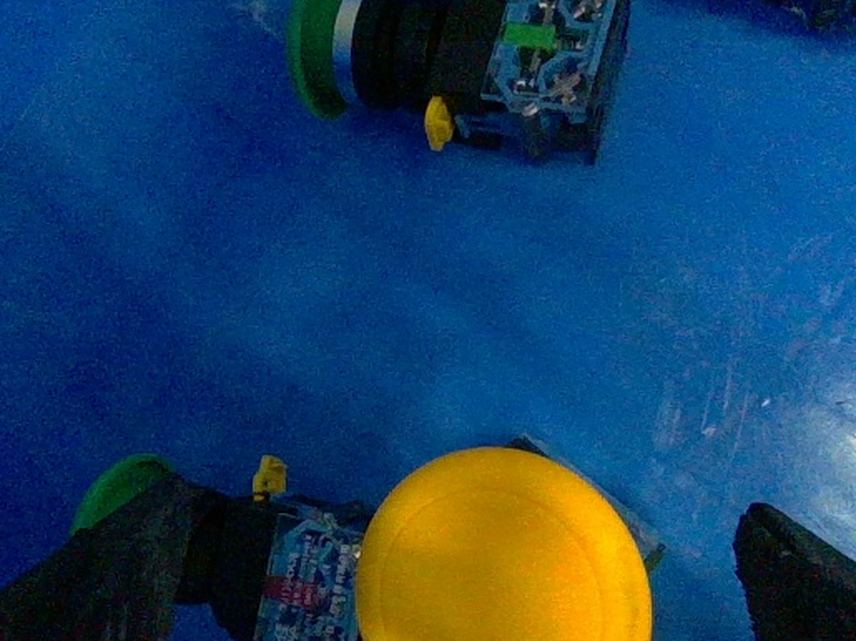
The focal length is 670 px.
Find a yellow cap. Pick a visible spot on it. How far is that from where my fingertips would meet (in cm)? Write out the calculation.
Where the fingertips would meet: at (460, 501), depth ≈ 10.2 cm
Yellow cap: at (506, 596), depth ≈ 7.9 cm
Forward = object depth − fingertip depth = 7.9 − 10.2 = -2.3 cm
Right of the fingertips ≈ 0.4 cm
Down from the fingertips ≈ 0.7 cm
Distance = √(forward² + right² + down²) = √((-2.3)² + 0.4² + 0.7²) = 2.4 cm
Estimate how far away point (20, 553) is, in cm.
20.1
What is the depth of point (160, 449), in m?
0.190
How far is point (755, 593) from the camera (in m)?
0.096
